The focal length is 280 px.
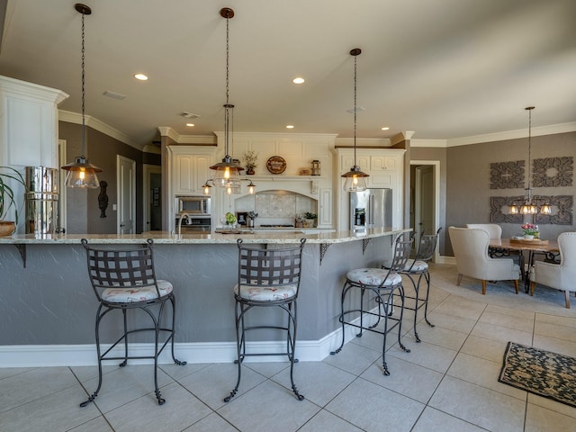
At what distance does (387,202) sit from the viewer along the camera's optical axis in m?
5.61

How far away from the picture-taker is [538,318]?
314 cm

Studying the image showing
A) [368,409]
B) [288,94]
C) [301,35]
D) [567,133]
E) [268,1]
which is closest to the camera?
[368,409]

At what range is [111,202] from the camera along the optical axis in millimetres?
5371

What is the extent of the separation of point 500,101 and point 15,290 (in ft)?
19.3

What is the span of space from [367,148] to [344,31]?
11.4 feet

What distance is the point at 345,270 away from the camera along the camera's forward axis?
103 inches

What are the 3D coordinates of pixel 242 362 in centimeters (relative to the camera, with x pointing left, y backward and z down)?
(36, -221, 117)

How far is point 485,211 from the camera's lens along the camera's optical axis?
230 inches

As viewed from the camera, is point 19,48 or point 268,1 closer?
point 268,1

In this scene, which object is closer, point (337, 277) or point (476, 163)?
point (337, 277)

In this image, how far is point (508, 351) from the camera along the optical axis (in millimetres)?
2404

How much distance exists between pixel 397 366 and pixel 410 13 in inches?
109

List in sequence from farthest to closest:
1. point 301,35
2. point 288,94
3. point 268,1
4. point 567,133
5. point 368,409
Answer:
point 567,133 → point 288,94 → point 301,35 → point 268,1 → point 368,409

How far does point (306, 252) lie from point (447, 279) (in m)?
3.78

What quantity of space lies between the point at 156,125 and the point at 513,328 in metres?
5.96

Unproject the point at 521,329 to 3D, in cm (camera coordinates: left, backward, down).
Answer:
(-240, -285, 117)

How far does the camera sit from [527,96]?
12.4ft

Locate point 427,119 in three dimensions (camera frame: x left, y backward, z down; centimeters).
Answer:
(-238, -475, -166)

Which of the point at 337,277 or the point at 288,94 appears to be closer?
the point at 337,277

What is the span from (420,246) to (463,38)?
6.39 feet

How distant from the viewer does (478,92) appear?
3625 millimetres

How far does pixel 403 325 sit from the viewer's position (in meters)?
2.95
